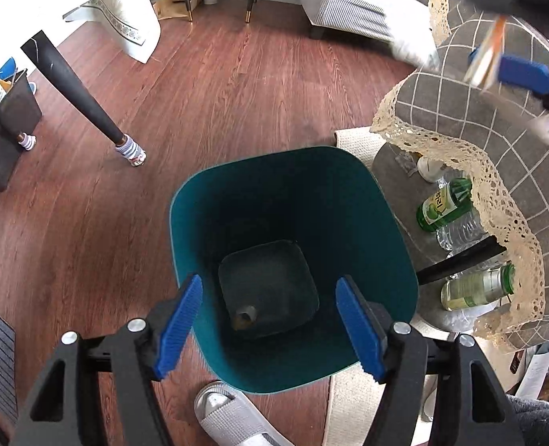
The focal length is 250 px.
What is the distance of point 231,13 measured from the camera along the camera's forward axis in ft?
2.99

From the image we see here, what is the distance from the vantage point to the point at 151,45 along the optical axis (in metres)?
0.27

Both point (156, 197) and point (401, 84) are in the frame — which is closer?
point (401, 84)

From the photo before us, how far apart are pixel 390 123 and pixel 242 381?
32.2cm

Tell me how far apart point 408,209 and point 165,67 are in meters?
0.88

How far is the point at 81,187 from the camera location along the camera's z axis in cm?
49.1

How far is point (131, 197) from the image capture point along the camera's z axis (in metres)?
0.50

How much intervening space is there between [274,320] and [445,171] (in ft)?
1.52

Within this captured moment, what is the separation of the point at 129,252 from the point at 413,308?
0.52 metres

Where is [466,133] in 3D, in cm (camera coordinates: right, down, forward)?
(20.3, -9.1, 18.6)

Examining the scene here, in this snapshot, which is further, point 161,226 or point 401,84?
point 161,226

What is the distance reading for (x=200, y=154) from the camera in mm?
566

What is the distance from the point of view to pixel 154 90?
636 mm

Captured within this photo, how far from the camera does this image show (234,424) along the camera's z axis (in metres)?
0.32

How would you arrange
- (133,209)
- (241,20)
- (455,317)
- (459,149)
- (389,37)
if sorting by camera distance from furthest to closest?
(241,20)
(389,37)
(133,209)
(455,317)
(459,149)

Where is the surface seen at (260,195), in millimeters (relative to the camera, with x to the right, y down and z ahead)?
(-19, -37, 322)

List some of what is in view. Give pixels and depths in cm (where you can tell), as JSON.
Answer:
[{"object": "teal trash bin", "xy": [189, 237]}, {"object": "package", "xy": [487, 54]}, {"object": "grey slipper", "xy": [241, 429]}, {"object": "low round table", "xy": [393, 173], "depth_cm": 45.6}]

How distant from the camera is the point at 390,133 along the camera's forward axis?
0.27 m
